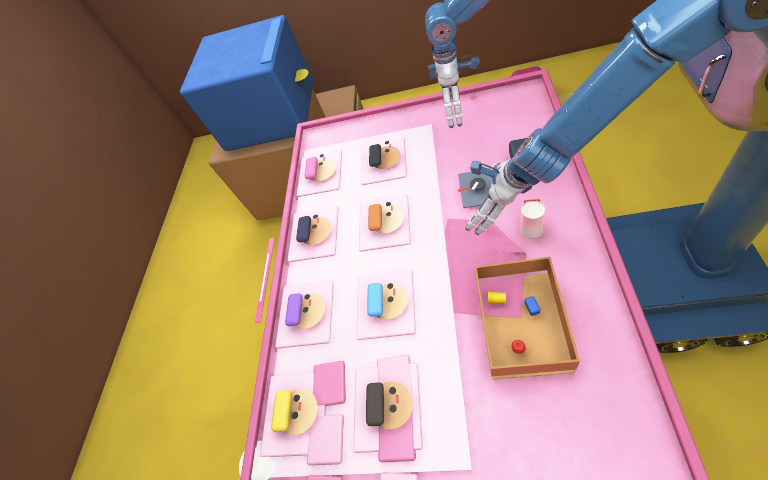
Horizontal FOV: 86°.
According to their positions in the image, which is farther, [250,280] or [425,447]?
[250,280]

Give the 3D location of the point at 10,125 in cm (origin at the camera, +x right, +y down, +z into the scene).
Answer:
(-164.7, -50.5, 181.4)

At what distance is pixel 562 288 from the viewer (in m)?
0.968

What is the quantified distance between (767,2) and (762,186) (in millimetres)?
794

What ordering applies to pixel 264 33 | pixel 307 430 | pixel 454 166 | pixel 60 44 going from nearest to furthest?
pixel 307 430 → pixel 454 166 → pixel 264 33 → pixel 60 44

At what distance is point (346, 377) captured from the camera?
975 millimetres

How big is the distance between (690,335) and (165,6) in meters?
2.916

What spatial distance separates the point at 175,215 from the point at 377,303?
2.134 meters

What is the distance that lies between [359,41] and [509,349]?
7.124 feet

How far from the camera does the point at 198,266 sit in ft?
7.731

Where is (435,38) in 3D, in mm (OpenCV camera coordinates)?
(120, -471, 961)

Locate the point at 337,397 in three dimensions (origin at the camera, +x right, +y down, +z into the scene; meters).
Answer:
(-0.107, 0.362, 0.945)

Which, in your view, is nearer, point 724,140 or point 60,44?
point 724,140

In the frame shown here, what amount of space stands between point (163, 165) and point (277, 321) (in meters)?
2.113

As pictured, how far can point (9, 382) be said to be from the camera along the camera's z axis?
1.661 m

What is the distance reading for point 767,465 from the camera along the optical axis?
128.4 cm

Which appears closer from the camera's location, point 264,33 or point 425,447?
point 425,447

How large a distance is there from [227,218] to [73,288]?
842 mm

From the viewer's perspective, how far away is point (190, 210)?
2.644 meters

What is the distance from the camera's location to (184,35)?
8.003 ft

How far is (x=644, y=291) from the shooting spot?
55.27 inches

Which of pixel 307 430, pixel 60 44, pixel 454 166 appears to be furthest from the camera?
pixel 60 44

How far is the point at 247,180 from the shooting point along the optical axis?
7.022ft
